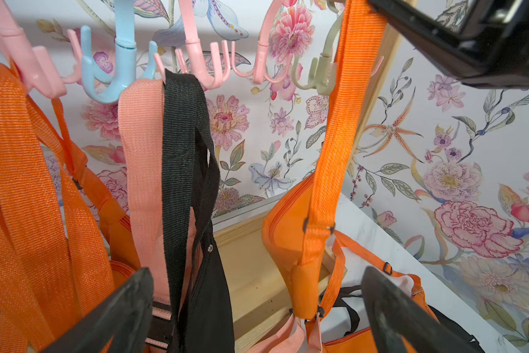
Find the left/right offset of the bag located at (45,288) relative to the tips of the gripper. 16.0 cm left
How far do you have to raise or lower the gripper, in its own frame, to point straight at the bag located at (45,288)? 6.4 cm down
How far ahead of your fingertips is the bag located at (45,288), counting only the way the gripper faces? 3.9 cm
